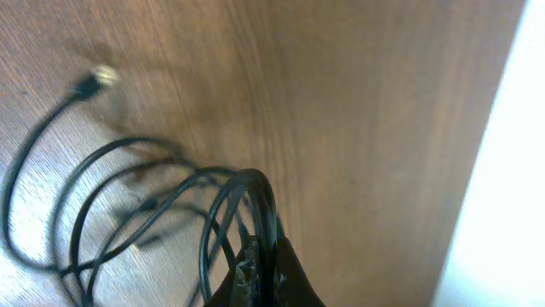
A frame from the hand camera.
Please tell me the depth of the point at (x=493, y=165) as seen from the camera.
502 millimeters

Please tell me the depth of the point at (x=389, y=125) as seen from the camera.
384 millimeters

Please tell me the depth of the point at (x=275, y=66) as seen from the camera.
277 millimeters

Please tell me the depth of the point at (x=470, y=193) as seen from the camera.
566 millimeters

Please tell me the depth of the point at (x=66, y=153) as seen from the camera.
237 millimeters

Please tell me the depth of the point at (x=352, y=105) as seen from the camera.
341 millimeters

